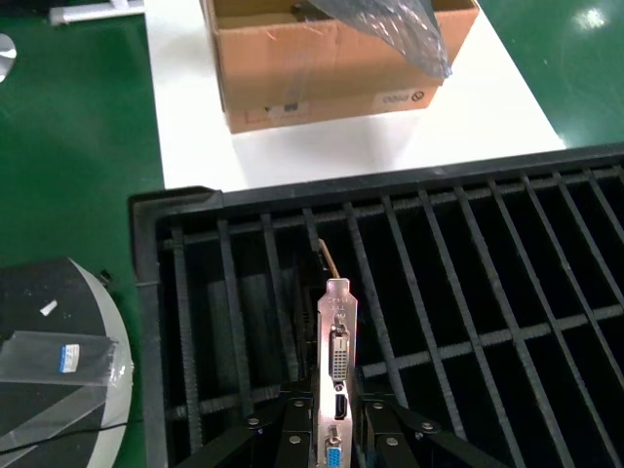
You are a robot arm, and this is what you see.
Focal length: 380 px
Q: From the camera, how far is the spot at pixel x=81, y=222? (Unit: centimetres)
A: The spot at pixel x=81, y=222 sits about 116.1 centimetres away.
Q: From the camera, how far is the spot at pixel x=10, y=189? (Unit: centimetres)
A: The spot at pixel x=10, y=189 sits about 118.2 centimetres away.
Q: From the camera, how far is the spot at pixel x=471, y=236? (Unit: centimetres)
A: The spot at pixel x=471, y=236 sits about 36.4 centimetres away.
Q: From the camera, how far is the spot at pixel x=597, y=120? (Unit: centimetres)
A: The spot at pixel x=597, y=120 sits about 161.9 centimetres away.
